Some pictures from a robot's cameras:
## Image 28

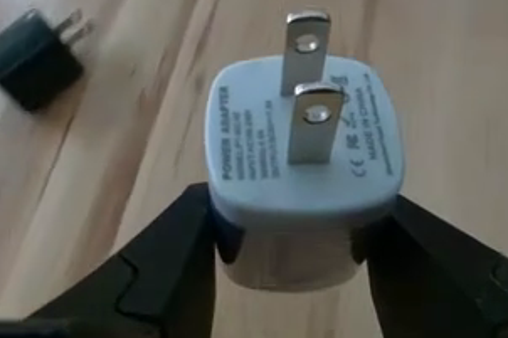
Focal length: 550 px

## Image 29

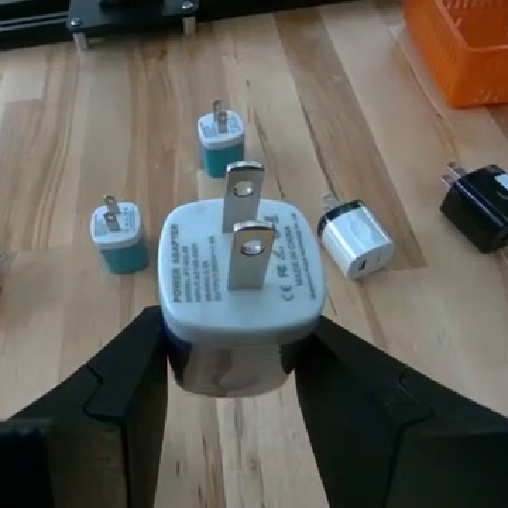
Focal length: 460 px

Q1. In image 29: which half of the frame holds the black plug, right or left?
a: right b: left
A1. a

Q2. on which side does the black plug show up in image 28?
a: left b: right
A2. a

